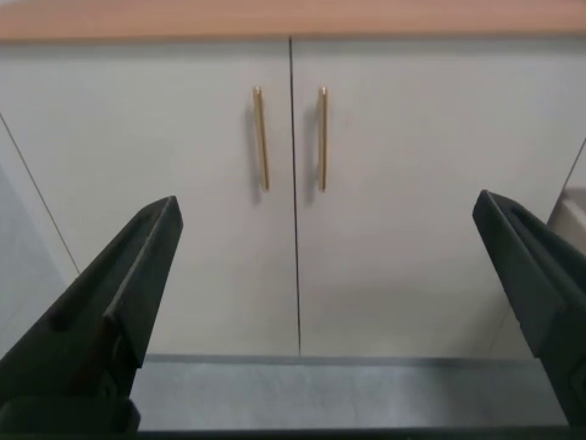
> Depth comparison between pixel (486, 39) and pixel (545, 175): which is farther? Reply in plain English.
Depth comparison of pixel (486, 39) and pixel (545, 175): the farther is pixel (545, 175).
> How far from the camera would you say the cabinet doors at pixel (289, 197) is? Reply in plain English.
In camera coordinates, the cabinet doors at pixel (289, 197) has a depth of 24.3 inches.
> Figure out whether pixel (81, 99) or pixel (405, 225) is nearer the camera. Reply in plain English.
Of pixel (81, 99) and pixel (405, 225), the one nearer the lens is pixel (81, 99).
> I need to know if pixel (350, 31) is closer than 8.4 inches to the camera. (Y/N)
N
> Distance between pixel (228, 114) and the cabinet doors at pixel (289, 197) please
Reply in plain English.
Measured point to point, pixel (228, 114) and the cabinet doors at pixel (289, 197) are 6.2 inches apart.
